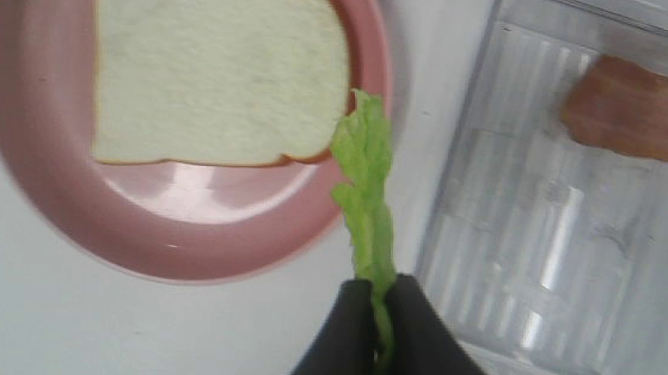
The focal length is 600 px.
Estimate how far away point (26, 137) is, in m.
0.314
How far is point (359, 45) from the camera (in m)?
0.308
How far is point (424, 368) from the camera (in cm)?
8.4
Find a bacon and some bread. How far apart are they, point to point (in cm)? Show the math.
Bacon: pixel (624, 109), depth ≈ 31.6 cm
Bread: pixel (222, 61), depth ≈ 30.2 cm
Offset across the image ≈ 20.9 cm
Depth offset = 31.6 - 30.2 = 1.4 cm
Straight-line distance = √(offset across the image² + depth offset²) = √(20.9² + 1.4²) = 20.9 cm
